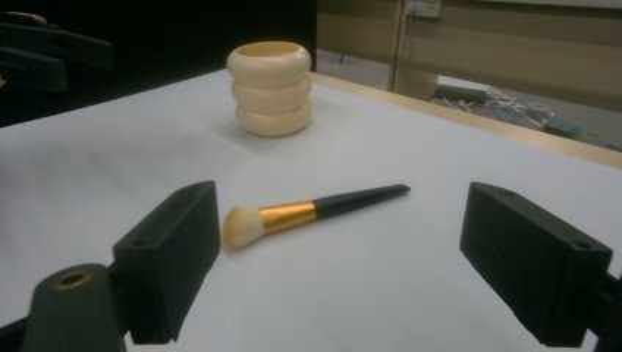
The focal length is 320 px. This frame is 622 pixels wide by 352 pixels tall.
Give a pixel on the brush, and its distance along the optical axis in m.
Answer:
[308, 213], 0.273 m

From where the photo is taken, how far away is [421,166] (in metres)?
0.353

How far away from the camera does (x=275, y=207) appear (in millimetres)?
271

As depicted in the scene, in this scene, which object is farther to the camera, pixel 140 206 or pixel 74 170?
pixel 74 170

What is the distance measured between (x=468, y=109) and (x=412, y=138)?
193.6 cm

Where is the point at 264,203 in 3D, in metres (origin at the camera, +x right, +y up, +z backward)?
(-0.044, -0.026, -0.306)

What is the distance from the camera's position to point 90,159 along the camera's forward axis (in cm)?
38.2

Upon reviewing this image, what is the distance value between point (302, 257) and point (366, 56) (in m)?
1.865

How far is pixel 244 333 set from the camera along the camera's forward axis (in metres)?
0.200

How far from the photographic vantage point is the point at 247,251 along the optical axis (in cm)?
25.7

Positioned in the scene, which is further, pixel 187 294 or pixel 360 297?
pixel 360 297

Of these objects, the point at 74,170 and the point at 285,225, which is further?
the point at 74,170

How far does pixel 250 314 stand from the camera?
21.2cm

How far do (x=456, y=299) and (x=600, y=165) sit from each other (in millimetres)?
271

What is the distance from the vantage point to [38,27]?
11.80 inches

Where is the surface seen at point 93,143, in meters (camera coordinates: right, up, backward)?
(-0.284, 0.043, -0.414)

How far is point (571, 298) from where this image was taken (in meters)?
0.067

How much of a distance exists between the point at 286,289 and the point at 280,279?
0.41 inches
